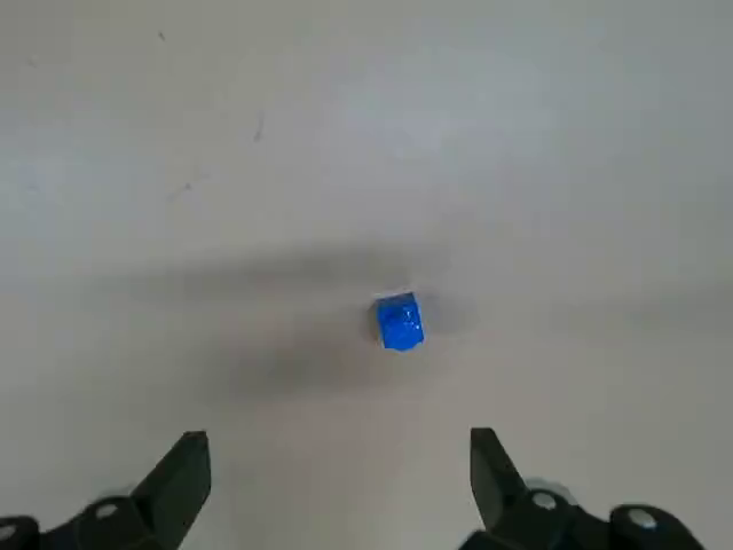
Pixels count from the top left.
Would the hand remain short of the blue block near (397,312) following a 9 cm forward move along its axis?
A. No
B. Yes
B
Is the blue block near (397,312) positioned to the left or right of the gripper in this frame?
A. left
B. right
B
